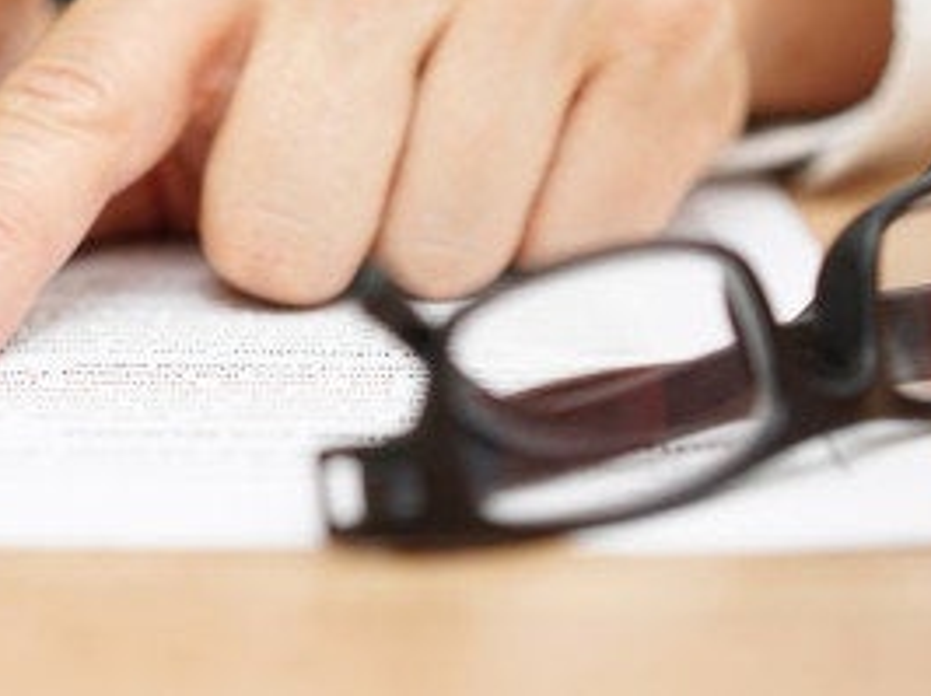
### How far is the eyeglass lens at [610, 386] to the black eyeglasses at [705, 361]? No need to be exact. Don't use digits.
Eleven millimetres

### Camera-to-eyeglass lens at [610, 386] range? No need to be exact. Don't use digits.
Three hundred sixty-nine millimetres

